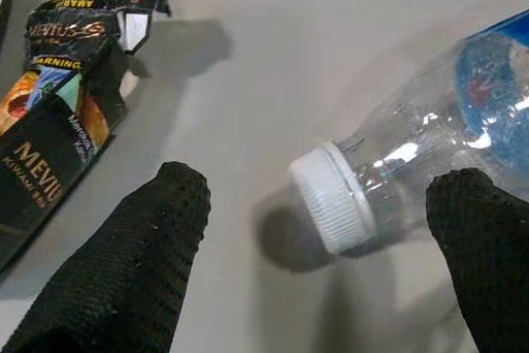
A curtain drawn across the picture starting from the left side would cover which first, the plastic bottle near x=518, y=104 or the wrapper? the wrapper
Does moving the bottle cap near x=323, y=174 a short way to the left in the image take it farther from the wrapper? no
If the plastic bottle near x=518, y=104 started tipping sideways toward the bottle cap near x=323, y=174, which side of the plastic bottle near x=518, y=104, right or left as the camera sees it, would need a brace? left
